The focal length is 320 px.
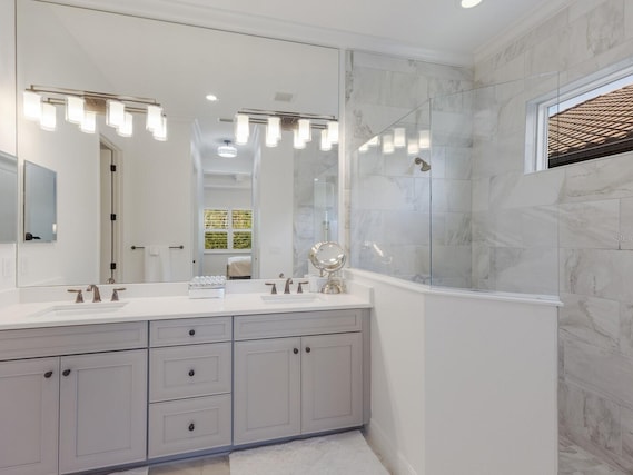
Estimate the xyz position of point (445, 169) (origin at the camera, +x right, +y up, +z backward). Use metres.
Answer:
(0.99, 0.53, -2.53)

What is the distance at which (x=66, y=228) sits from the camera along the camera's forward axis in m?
2.05

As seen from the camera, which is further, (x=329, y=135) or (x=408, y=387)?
(x=329, y=135)

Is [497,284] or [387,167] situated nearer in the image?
[497,284]

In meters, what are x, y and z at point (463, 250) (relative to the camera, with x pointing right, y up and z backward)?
(1.13, -0.10, -2.54)

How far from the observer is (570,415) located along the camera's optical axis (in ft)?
6.94

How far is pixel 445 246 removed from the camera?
2460 millimetres

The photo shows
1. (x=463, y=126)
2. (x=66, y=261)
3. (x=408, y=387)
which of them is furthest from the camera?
(x=463, y=126)

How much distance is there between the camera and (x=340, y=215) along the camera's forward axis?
8.69 feet

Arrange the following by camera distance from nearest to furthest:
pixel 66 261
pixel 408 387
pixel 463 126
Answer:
pixel 408 387 → pixel 66 261 → pixel 463 126

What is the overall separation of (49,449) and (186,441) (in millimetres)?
654

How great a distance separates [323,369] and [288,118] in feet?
6.03

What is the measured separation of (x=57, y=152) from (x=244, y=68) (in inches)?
55.3

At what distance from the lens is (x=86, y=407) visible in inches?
63.5

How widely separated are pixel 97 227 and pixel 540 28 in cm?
342

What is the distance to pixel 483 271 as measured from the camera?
83.1 inches

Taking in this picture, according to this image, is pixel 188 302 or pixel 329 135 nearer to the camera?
pixel 188 302

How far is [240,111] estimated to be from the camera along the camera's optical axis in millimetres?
2371

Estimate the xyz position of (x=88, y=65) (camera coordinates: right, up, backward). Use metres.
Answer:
(-1.52, 1.15, -2.05)

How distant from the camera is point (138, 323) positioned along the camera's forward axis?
1714mm

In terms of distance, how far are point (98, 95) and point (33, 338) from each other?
5.03ft

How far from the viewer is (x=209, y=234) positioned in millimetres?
2454

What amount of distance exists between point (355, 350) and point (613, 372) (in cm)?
144
